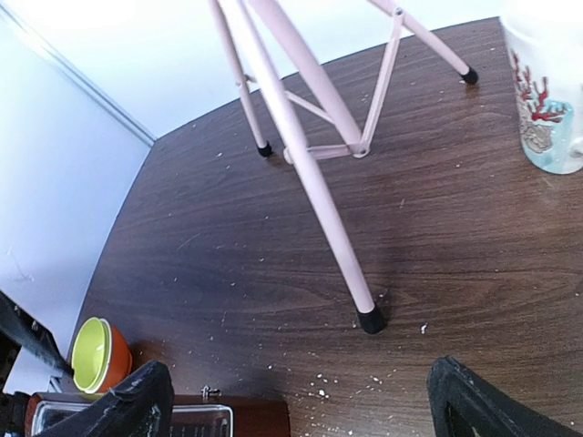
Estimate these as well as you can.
<question>In gripper terms, how much left/right and up/down until the tool tip points at the white mug near (553, 117)? (in cm)</question>
<answer>Right by 18.8cm, then up by 8.8cm.</answer>
<question>depth of the white mug near (553, 117)
(in cm)</question>
<answer>Around 16.5cm.</answer>
